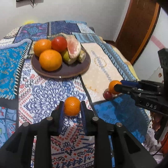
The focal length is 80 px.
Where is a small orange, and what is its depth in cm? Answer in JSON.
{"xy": [72, 106], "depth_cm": 12.6}
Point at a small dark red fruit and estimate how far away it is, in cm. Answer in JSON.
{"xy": [108, 95], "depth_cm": 18.2}
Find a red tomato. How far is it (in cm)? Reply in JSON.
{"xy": [59, 44], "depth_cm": 19.8}
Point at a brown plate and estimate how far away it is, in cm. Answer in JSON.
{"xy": [72, 72], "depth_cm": 21.6}
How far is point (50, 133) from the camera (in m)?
0.06
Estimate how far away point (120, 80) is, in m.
0.25
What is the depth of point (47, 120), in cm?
7.3
